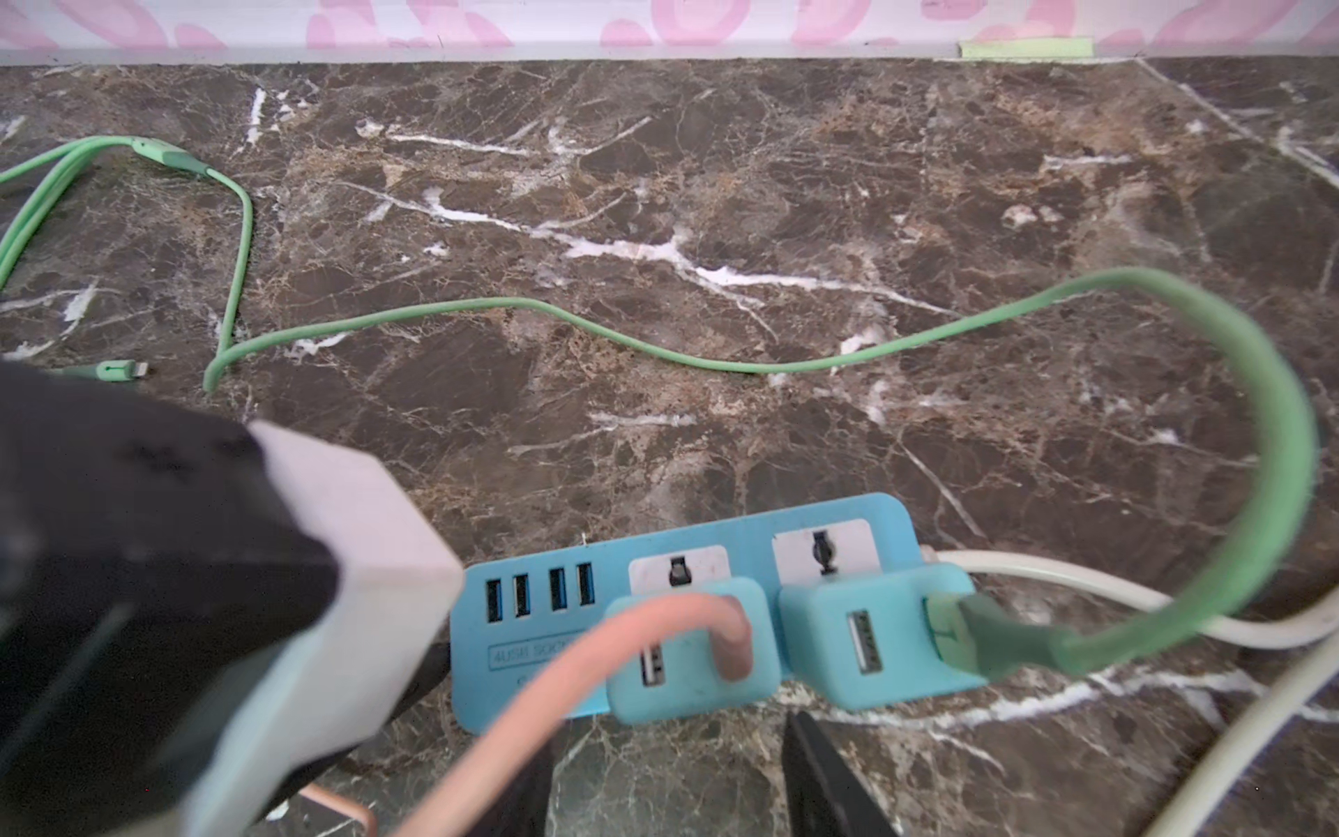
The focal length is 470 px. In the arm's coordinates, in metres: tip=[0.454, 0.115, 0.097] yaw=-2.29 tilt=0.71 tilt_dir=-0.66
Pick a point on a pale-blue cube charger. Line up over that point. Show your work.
Pale-blue cube charger: pixel (689, 653)
Spot straight below the gripper: (669, 672)
Gap right in the image ≈ 0.005 m
Gap up in the image ≈ 0.004 m
Image right, in the arm's axes = (cos(yaw), sin(yaw)) = (cos(-2.29), sin(-2.29)) = (-0.659, -0.752)
Image up, in the arm's axes = (-sin(yaw), cos(yaw)) = (0.752, -0.659)
Move = gap right × image right + gap up × image up = 0.005 × (-0.659, -0.752) + 0.004 × (0.752, -0.659) = (0.000, -0.006) m
Target = tip + move = (0.454, 0.115) + (0.000, -0.006) = (0.454, 0.109) m
Length of the move = √(0.000² + (-0.006)²) = 0.006 m
Lined up before moving (within 0.02 m)? 0.006 < 0.02, so yes
